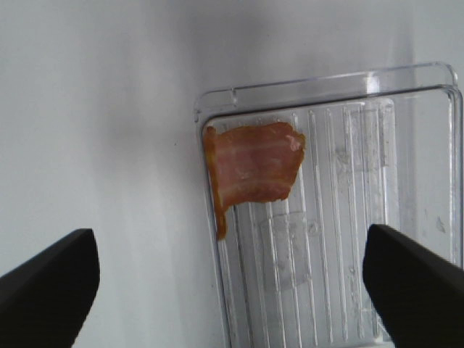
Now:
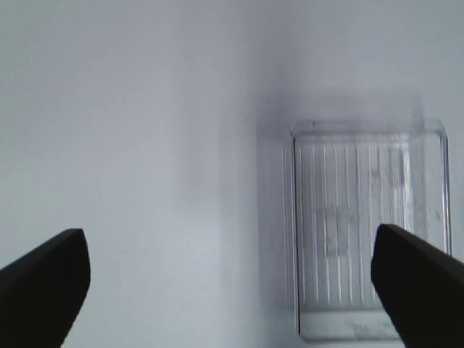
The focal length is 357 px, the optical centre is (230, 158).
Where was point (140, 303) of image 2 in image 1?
out of view
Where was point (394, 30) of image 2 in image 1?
out of view
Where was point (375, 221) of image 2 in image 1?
[344, 228]
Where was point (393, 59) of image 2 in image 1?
out of view
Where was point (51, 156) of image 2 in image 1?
out of view
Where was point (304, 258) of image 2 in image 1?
[244, 295]
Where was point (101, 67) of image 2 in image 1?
out of view
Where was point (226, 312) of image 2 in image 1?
out of view
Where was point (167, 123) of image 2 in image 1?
out of view
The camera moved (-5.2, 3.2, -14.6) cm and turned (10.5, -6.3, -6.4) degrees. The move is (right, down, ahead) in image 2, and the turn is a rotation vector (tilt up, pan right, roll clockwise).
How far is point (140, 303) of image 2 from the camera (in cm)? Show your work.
In image 1: out of view, so can't triangulate
Depth ≈ 35.5 cm
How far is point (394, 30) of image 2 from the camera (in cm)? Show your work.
In image 1: out of view, so can't triangulate
Depth ≈ 37.0 cm
